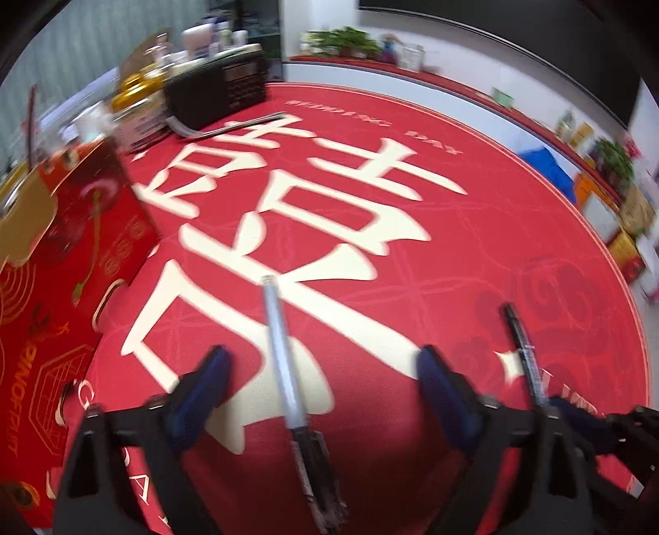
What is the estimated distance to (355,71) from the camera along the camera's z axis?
1.18 metres

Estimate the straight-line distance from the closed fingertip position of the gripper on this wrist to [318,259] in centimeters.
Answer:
5.2

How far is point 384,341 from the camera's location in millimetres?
124

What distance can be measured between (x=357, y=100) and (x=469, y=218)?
10.96 inches

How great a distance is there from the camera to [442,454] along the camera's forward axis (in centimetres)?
9.1

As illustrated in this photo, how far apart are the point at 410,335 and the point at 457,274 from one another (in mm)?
56

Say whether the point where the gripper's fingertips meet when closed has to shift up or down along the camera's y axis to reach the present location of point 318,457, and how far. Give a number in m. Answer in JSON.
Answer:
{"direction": "down", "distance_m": 0.040}

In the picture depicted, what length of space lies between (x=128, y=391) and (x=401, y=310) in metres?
0.17

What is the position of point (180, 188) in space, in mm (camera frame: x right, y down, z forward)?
(-132, -86, 195)

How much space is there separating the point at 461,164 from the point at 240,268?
0.794 ft

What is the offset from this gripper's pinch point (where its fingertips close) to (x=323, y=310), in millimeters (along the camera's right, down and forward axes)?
(0, -19, 2)

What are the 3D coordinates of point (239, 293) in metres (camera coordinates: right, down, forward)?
(-0.047, 0.007, 0.138)

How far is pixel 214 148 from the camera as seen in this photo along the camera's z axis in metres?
0.23

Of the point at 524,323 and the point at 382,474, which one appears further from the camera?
the point at 524,323

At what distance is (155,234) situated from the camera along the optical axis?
15.5 cm

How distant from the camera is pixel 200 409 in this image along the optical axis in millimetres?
76

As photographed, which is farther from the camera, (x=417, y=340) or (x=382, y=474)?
(x=417, y=340)

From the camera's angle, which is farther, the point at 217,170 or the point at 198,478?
the point at 217,170

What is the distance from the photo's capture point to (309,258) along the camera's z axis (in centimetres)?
15.1

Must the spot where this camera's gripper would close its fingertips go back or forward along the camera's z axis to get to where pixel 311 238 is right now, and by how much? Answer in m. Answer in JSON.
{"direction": "forward", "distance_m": 0.029}

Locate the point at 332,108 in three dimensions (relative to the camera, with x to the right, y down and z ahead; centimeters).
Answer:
(1.2, -23.9, 29.1)

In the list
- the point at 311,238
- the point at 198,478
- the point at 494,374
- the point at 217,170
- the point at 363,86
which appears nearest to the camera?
the point at 198,478

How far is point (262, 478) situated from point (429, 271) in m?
0.15

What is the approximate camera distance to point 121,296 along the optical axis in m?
0.14

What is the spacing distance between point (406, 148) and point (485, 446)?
262 mm

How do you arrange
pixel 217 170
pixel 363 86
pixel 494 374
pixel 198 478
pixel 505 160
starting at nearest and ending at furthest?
pixel 198 478
pixel 494 374
pixel 217 170
pixel 505 160
pixel 363 86

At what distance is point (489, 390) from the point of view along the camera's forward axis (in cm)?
10.6
